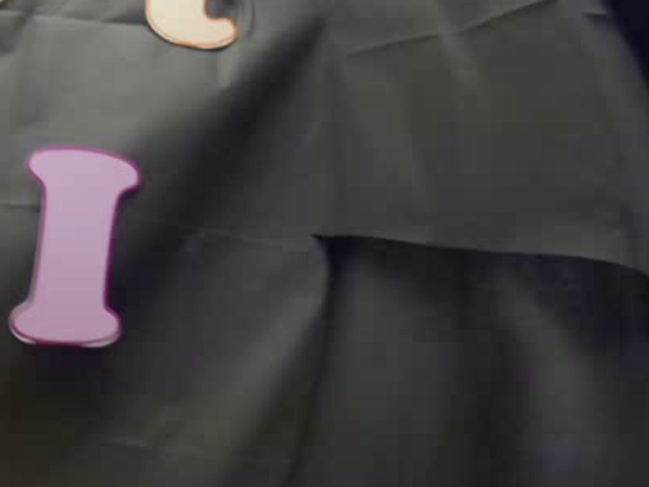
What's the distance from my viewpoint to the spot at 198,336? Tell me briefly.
About 0.836 m.
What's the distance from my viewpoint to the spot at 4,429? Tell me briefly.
About 0.644 m.
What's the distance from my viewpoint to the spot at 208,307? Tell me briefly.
About 0.851 m.
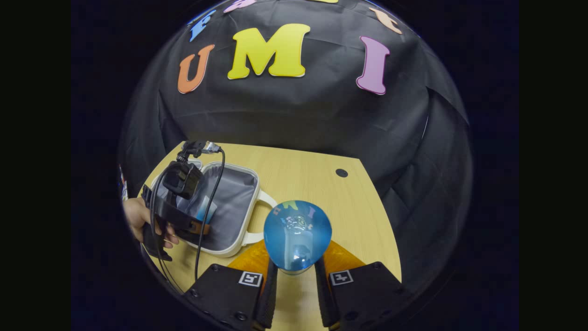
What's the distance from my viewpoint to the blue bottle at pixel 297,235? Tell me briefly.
About 0.080 m.
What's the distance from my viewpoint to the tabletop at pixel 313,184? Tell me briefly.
About 0.532 m.
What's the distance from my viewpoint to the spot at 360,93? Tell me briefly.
About 0.576 m.
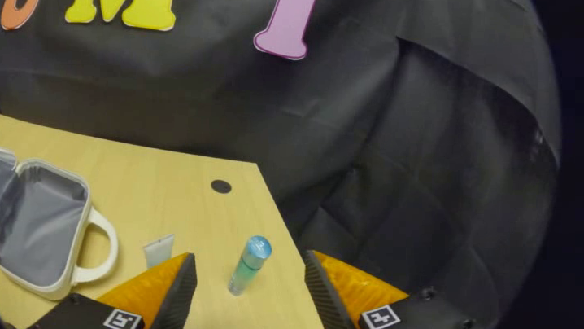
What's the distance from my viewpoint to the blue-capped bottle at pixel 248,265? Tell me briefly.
About 0.352 m.
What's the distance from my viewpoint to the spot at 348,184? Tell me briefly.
About 1.055 m.
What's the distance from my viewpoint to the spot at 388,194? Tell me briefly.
About 0.937 m.
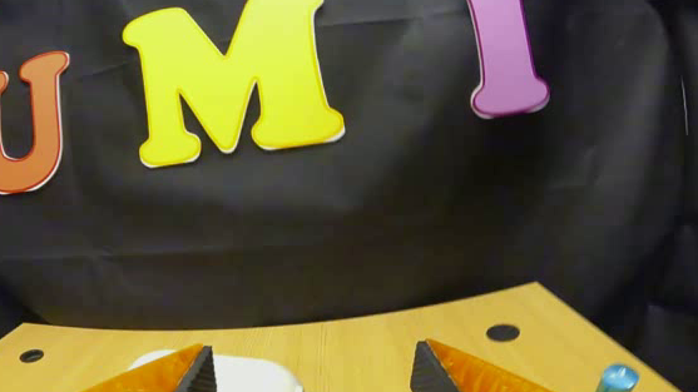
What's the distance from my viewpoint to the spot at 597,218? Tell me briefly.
About 0.621 m.
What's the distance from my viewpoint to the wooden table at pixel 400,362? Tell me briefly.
About 0.499 m.
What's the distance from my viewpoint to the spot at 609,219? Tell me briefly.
About 0.620 m.
